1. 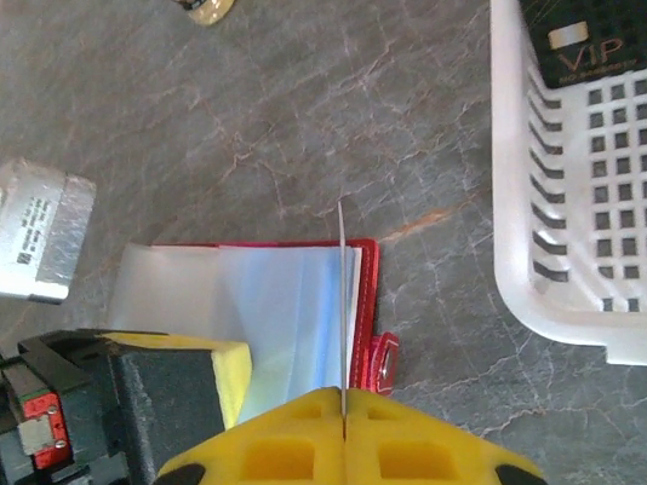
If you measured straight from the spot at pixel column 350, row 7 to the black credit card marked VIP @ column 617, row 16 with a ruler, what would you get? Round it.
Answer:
roughly 15 cm
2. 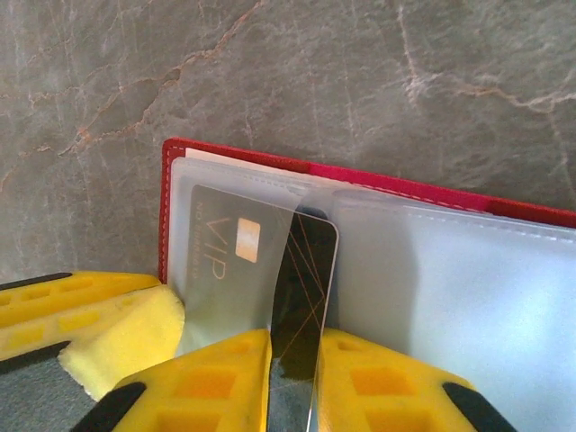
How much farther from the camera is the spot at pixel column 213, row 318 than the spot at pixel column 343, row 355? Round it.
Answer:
roughly 4 cm
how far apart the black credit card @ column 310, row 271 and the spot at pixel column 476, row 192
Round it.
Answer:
roughly 4 cm
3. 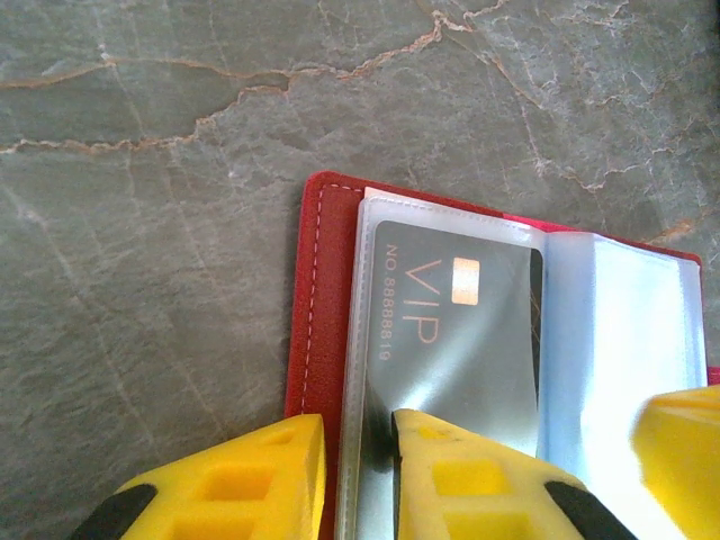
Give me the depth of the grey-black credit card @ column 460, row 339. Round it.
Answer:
roughly 10 cm
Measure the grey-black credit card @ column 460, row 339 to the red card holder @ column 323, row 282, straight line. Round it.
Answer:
roughly 4 cm
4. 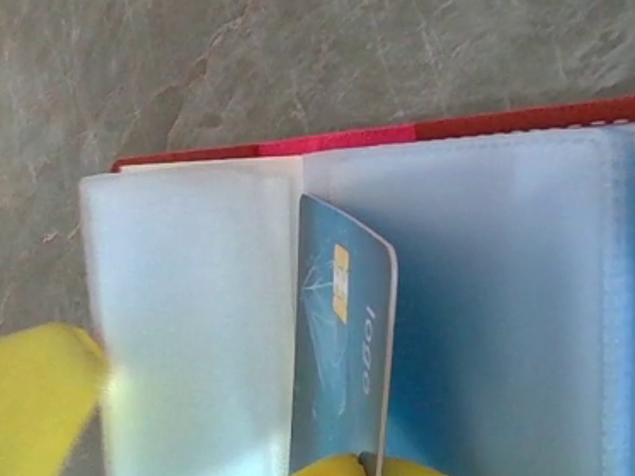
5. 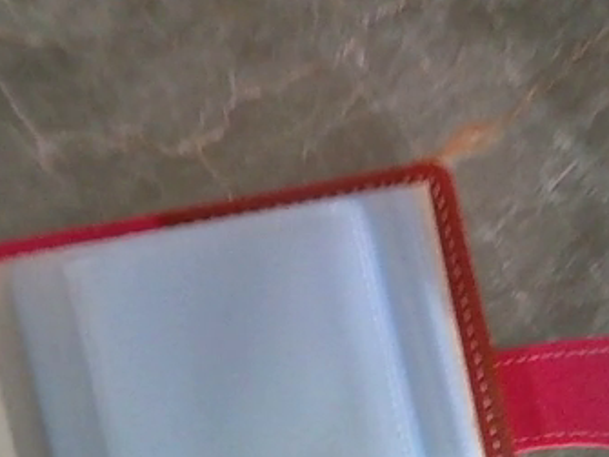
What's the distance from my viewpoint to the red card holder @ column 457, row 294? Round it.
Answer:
roughly 14 cm
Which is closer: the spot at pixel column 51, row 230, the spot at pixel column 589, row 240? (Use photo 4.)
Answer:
the spot at pixel column 589, row 240
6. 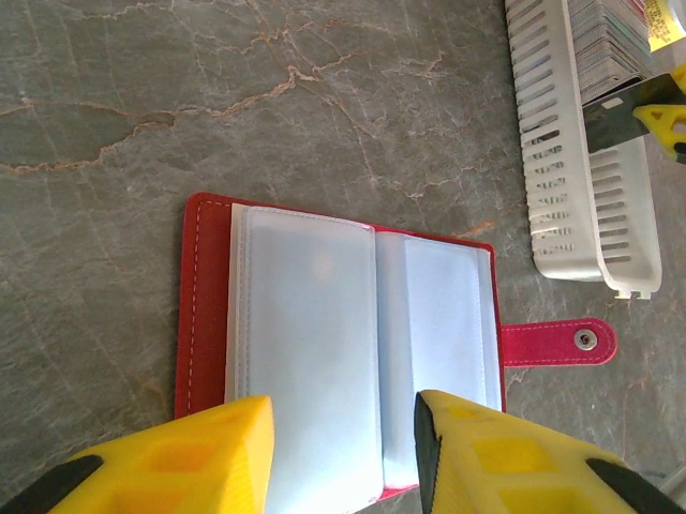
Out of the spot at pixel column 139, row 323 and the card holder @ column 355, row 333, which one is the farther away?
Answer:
the card holder @ column 355, row 333
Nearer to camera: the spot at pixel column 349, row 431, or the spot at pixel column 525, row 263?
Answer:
the spot at pixel column 349, row 431
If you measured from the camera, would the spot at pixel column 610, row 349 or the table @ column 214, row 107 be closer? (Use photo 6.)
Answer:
the table @ column 214, row 107
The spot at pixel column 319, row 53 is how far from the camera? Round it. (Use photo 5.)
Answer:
roughly 15 cm
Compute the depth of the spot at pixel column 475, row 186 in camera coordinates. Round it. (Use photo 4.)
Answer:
roughly 9 cm
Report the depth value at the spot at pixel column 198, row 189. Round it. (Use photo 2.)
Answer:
roughly 11 cm
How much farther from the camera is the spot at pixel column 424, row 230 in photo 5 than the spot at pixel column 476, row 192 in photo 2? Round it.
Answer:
6 cm
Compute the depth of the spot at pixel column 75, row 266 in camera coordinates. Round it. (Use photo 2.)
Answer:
roughly 18 cm
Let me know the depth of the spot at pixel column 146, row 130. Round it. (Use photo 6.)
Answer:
roughly 12 cm
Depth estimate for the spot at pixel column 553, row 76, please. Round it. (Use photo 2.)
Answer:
roughly 7 cm
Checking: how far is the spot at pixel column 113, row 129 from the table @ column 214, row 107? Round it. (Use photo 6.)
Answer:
roughly 3 cm
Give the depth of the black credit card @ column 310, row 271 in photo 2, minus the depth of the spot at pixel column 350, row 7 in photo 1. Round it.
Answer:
-17 cm
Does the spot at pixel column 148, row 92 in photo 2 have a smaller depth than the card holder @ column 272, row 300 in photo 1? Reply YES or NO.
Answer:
YES
